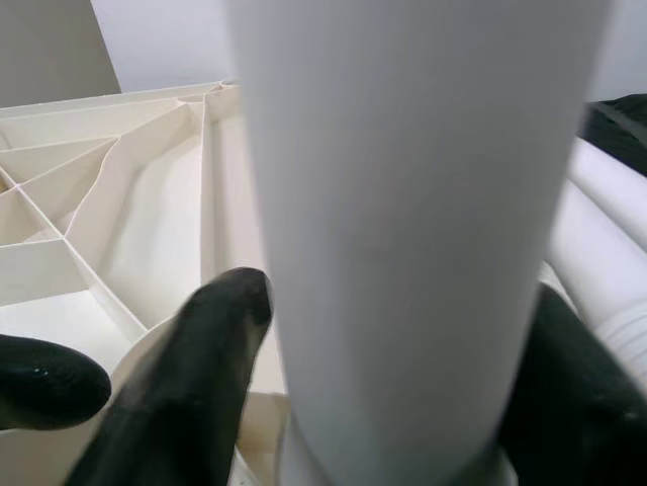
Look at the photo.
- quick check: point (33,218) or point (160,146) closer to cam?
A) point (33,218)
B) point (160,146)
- A
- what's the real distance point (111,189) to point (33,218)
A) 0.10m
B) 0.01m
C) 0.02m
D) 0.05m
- D
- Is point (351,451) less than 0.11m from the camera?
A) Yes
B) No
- A
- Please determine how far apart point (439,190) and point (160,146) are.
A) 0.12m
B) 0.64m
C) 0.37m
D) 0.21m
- C
